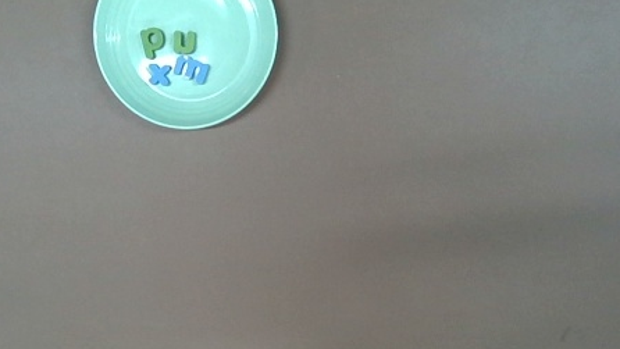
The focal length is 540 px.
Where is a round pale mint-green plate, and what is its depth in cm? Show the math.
Position in the image: (186, 20)
Endpoints: (93, 33), (277, 33)
Size in the image = 277 − 93 = 184 px
Actual size ≈ 19.9 cm
Distance from the camera = focal length × actual size ÷ size in the image = 540 × 19.9 ÷ 184 = 58.4 cm
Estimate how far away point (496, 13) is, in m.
0.58
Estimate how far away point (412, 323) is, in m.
0.65
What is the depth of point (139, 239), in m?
0.64
